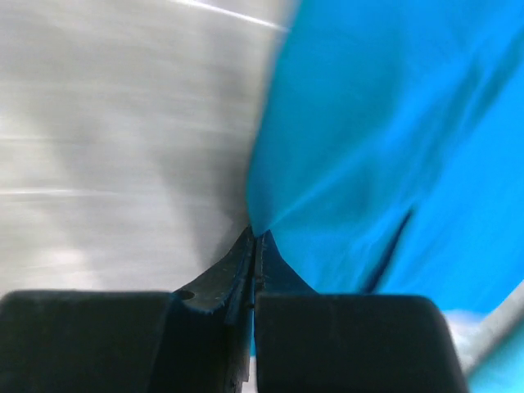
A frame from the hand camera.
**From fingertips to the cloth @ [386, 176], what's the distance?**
Something like 6.6 centimetres.

